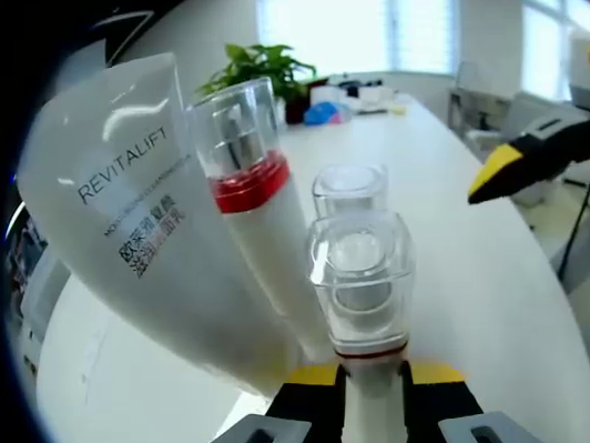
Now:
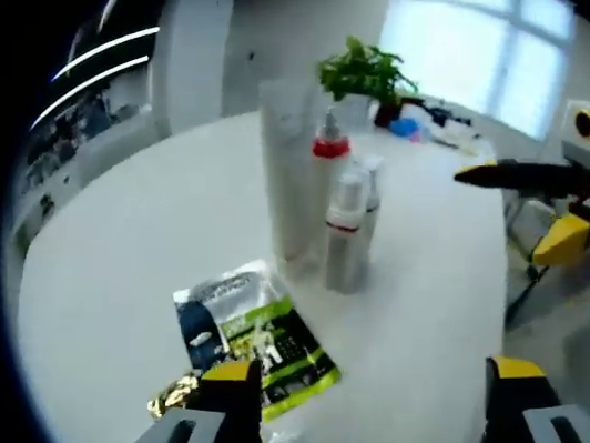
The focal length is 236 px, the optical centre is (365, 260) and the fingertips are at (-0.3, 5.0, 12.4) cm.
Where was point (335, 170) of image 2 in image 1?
[279, 216]
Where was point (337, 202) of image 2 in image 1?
[346, 314]
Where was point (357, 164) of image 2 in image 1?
[324, 197]
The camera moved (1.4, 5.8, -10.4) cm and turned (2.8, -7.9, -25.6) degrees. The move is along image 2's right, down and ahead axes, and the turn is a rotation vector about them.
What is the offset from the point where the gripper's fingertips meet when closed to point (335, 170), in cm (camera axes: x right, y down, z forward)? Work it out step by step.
Same point in image 1: (279, 216)
Lens distortion: too large to triangulate
Depth by eye ~ 20.5 cm
Right of the camera ~ -2.7 cm
Down from the camera ~ -8.3 cm
From the fingertips = (right, down, depth) - fingertips = (-2.7, -8.3, 20.5) - (-0.3, 5.0, 12.4) = (-2.4, -13.3, 8.1) cm
Between the fingers? no
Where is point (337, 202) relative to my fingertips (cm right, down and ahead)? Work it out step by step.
Same point in image 1: (346, 314)
Lens distortion: small
With the camera's turn undone = (346, 314) rotated by (-2.8, 7.9, 25.6) degrees = (353, 319)
Disparity in y = 319 - 202 = 117 px
Pixels from centre = 319 - 260 = 59 px
Depth = (focal length * move down - pixels from centre * move ahead) / disparity = (236 * 5.8 - 59 * (-10.4)) / 117 = (1368.8 - (-613.6)) / 117 = 1982.4 / 117 = 16.9 cm
Right of the camera = (x - centre x) * depth / focal length = (337 - 365) * 16.9 / 236 = -2.0 cm
Down from the camera = (y - centre y) * depth / focal length = (202 - 260) * 16.9 / 236 = -4.2 cm
From the fingertips = (right, down, depth) - fingertips = (-2.0, -4.2, 16.9) - (-0.3, 5.0, 12.4) = (-1.7, -9.2, 4.5) cm
Between the fingers? no
